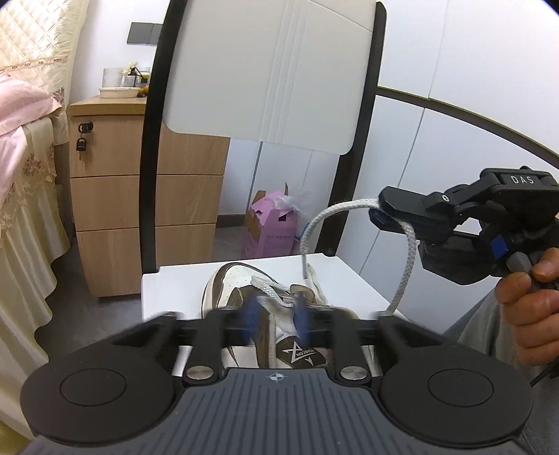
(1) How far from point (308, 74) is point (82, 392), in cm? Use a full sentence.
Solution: The actual distance between point (82, 392) and point (308, 74) is close to 51.3 centimetres.
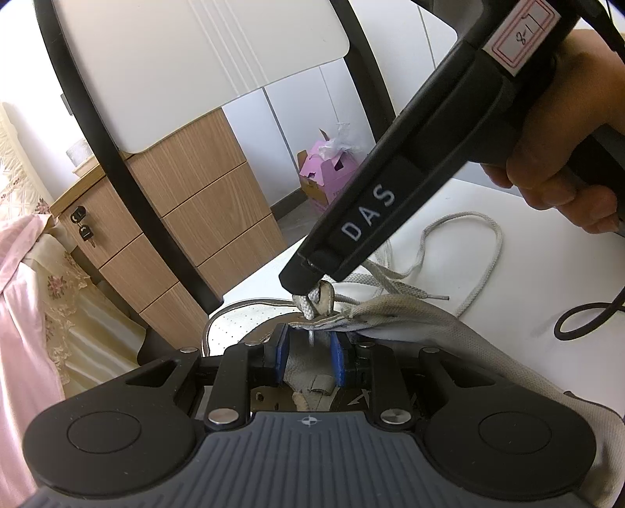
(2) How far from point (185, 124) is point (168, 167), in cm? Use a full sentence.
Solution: The actual distance between point (168, 167) and point (185, 124) is close to 31.3 centimetres.
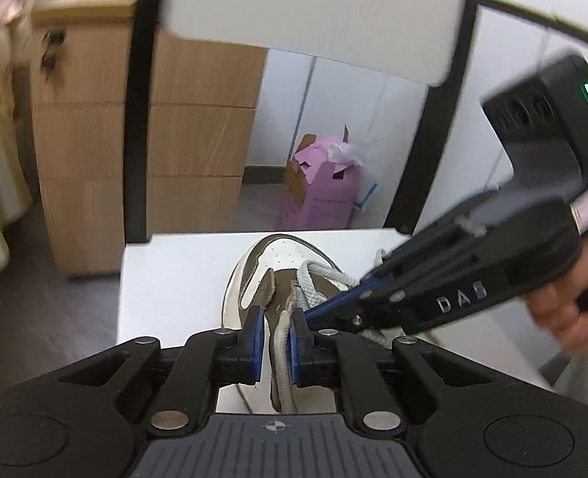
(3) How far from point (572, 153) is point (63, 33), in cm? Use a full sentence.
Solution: The actual distance between point (63, 33) and point (572, 153) is close to 60.8 centimetres.
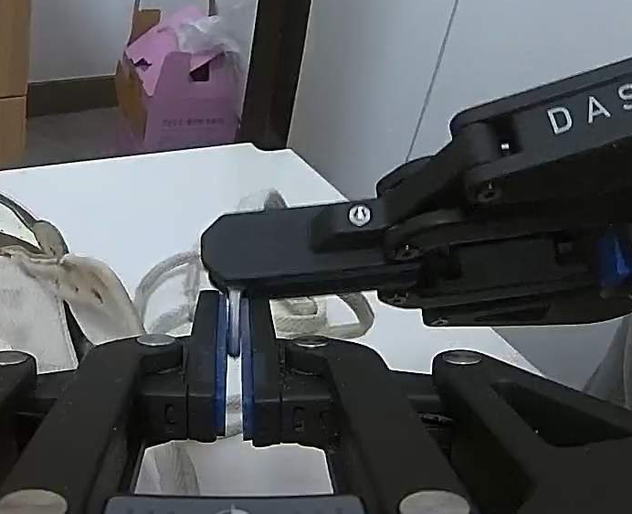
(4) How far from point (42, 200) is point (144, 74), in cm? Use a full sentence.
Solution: The actual distance between point (144, 74) and point (42, 200) is close to 54.3 centimetres.
